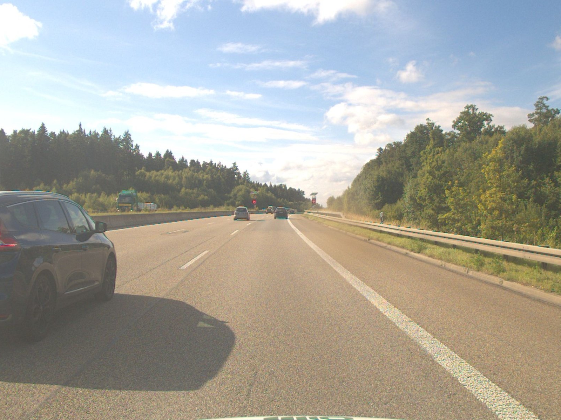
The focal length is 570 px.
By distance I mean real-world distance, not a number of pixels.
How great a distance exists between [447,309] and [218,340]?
156 inches

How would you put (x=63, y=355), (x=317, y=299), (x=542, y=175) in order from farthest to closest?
1. (x=542, y=175)
2. (x=317, y=299)
3. (x=63, y=355)

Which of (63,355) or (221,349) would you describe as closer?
(63,355)

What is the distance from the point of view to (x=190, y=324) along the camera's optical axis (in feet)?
23.8

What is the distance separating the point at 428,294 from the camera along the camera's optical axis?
10.4 metres

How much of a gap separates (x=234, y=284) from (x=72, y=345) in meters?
5.23

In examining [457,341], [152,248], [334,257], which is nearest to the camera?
[457,341]

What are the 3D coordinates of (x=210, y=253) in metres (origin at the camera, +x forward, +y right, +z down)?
(18.04, -2.23, 1.32)

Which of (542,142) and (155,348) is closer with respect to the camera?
(155,348)

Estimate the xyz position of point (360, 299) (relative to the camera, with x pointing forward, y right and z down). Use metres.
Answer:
(9.39, 1.33, 1.42)

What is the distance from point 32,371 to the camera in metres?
5.13

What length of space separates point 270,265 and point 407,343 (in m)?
8.36

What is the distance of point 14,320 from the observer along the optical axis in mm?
5414

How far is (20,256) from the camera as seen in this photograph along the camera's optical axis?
579 centimetres

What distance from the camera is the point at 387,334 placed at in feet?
22.7

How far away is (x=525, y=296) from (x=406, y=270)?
13.3 feet

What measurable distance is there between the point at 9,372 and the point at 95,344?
3.57 feet

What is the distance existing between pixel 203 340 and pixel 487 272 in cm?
919

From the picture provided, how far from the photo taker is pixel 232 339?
651 centimetres

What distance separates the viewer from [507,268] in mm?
13066

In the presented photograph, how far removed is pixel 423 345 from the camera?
20.7 ft

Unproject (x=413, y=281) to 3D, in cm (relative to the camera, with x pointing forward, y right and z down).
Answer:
(1181, 277, 143)
